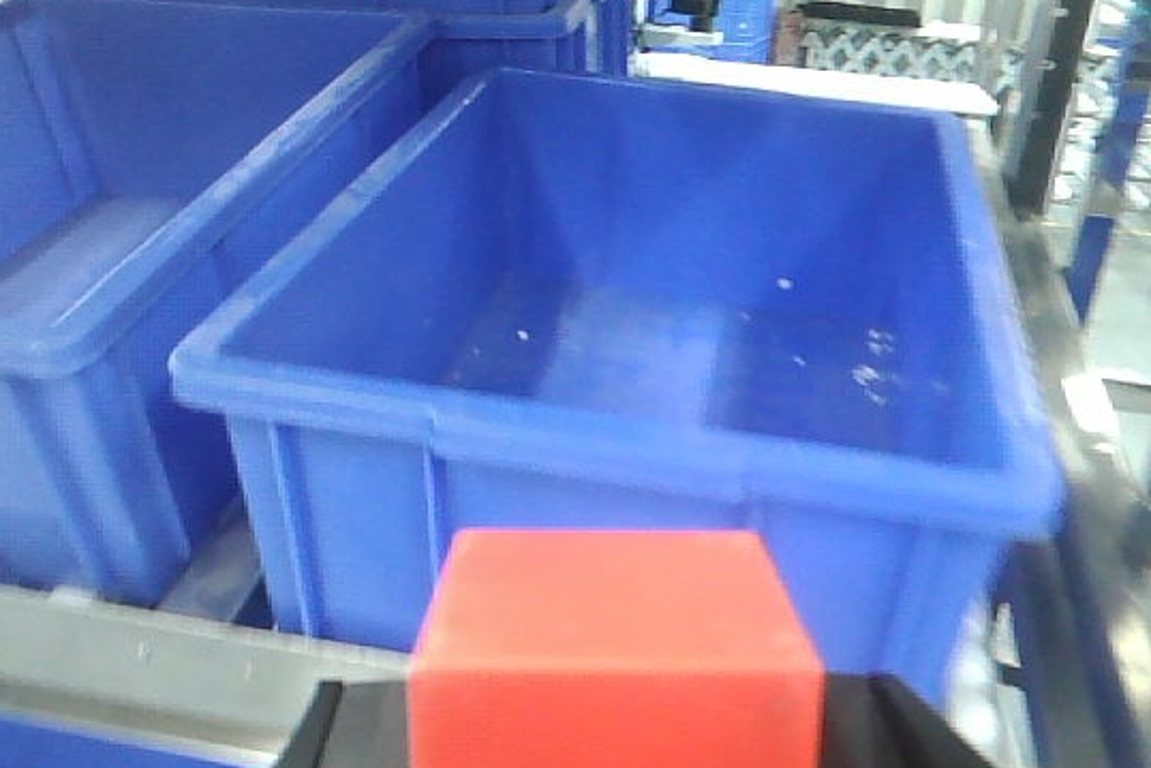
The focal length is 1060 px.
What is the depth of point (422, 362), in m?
0.674
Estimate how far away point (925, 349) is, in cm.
61.7
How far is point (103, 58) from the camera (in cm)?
80.4
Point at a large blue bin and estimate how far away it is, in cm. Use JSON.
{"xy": [657, 317], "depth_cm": 84.4}
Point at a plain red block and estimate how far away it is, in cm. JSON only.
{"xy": [615, 692], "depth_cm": 8.1}
